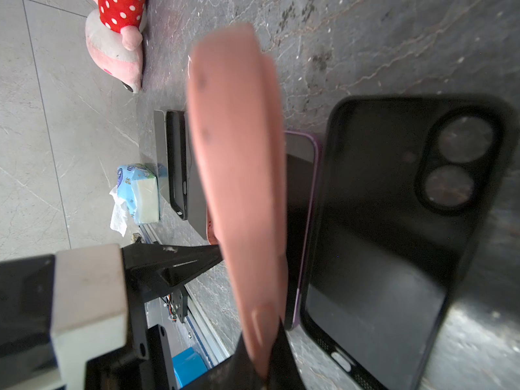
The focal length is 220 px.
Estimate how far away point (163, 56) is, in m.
0.351
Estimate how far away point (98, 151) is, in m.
0.597
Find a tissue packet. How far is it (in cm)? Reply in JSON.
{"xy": [136, 184], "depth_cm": 45.2}
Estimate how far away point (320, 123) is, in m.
0.139
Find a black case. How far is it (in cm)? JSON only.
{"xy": [388, 221], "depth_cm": 11.3}
